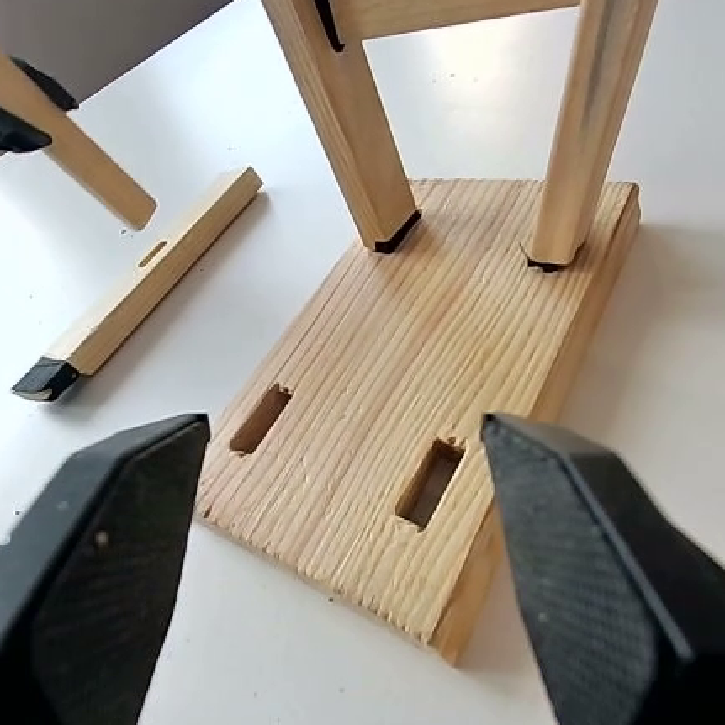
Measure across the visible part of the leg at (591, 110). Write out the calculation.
True span ≈ 2.0 cm
Opposite edges: (562, 104), (621, 117)
Span in pixels = sqrt((621 - 562)^2 + (117 - 104)^2) = 60 px
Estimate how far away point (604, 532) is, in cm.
6.2
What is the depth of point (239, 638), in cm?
19.3
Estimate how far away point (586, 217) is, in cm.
20.6
